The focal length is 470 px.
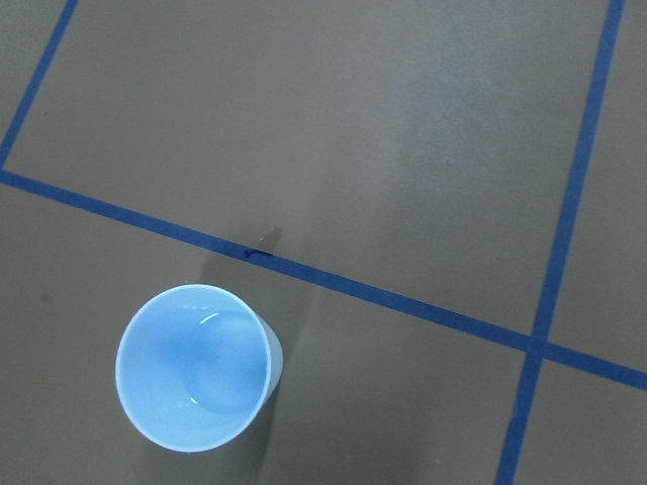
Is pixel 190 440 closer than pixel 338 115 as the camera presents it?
Yes

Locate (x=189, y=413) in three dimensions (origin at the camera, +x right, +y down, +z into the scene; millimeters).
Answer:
(-75, 97, 260)

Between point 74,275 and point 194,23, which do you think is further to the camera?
point 194,23

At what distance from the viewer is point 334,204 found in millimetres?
315

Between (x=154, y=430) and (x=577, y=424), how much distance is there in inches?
9.28

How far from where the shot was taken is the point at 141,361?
9.49 inches

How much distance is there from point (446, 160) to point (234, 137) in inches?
5.85

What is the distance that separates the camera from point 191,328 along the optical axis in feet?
0.935

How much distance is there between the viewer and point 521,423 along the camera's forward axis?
0.905 feet

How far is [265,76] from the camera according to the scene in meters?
0.339

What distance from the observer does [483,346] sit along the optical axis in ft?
0.940

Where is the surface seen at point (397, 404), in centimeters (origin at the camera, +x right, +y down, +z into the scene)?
(4.5, 10.1, 28.6)

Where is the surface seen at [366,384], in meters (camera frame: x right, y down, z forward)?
(0.027, 0.090, 0.290)

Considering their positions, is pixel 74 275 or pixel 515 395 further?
pixel 74 275

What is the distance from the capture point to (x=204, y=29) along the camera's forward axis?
13.86 inches

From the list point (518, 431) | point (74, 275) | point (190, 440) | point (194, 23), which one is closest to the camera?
point (190, 440)

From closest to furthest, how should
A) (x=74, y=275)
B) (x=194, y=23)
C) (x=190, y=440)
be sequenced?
(x=190, y=440)
(x=74, y=275)
(x=194, y=23)

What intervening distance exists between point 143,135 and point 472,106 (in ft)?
0.771

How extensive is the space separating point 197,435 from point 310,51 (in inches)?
10.38

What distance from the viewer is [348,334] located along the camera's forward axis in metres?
0.297

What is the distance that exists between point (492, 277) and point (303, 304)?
4.78 inches

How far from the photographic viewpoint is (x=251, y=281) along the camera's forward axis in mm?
311

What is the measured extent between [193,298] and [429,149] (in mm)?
181
